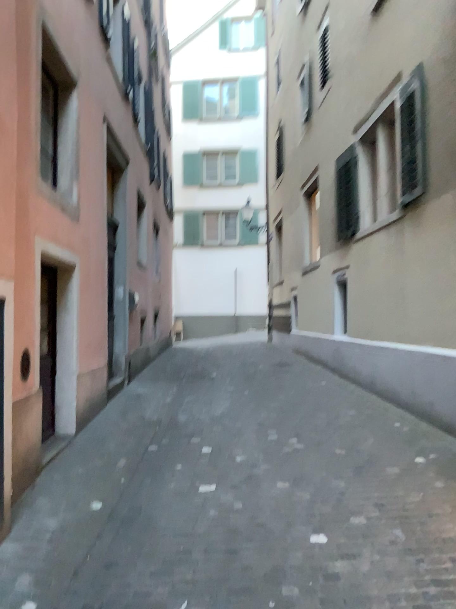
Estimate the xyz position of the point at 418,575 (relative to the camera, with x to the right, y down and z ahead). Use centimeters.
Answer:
(94, 137, 249)

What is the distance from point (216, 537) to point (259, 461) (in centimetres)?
131

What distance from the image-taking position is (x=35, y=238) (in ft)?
11.8

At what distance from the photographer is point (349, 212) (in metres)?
3.28

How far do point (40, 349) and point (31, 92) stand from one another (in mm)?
2017

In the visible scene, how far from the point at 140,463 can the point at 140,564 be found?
1580mm

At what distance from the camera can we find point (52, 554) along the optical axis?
8.83 ft

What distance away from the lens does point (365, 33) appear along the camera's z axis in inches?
111

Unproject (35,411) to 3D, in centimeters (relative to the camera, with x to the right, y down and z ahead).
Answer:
(-146, 86, 385)

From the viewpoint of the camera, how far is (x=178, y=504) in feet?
11.0

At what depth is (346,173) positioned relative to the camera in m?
3.23

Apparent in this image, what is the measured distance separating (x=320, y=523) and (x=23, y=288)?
7.60 feet

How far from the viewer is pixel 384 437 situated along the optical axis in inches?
184

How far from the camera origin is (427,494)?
344cm

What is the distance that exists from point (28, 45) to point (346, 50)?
202 cm

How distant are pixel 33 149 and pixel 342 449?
11.1 feet

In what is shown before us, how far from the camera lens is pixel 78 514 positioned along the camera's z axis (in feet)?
10.5

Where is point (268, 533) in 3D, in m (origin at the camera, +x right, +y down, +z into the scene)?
(0.24, 1.36, 2.92)
